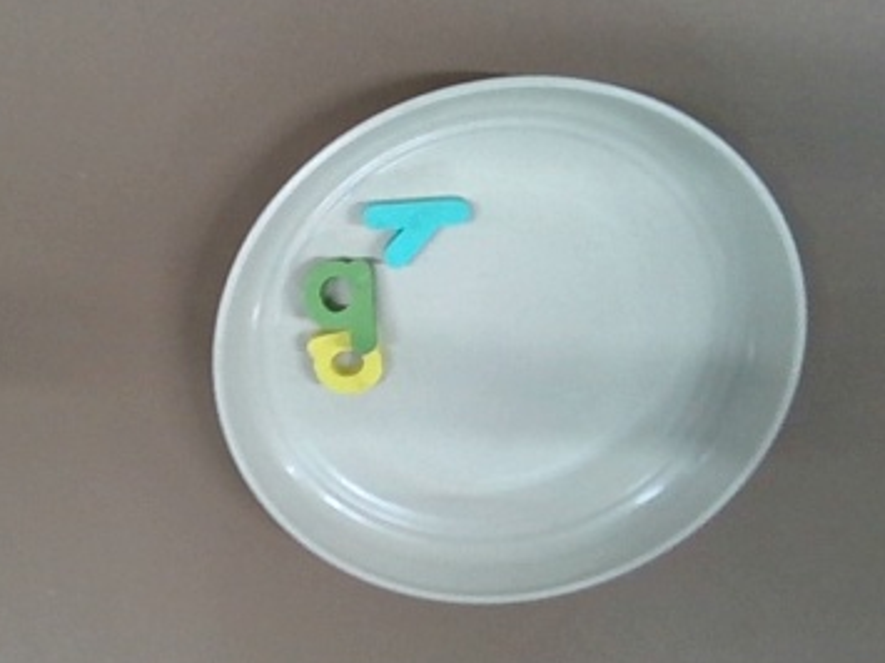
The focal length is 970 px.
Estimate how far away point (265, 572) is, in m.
0.400
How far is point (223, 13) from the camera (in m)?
0.296
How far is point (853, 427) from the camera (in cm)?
36.0
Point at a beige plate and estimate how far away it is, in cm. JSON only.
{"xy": [594, 387], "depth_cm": 35.0}
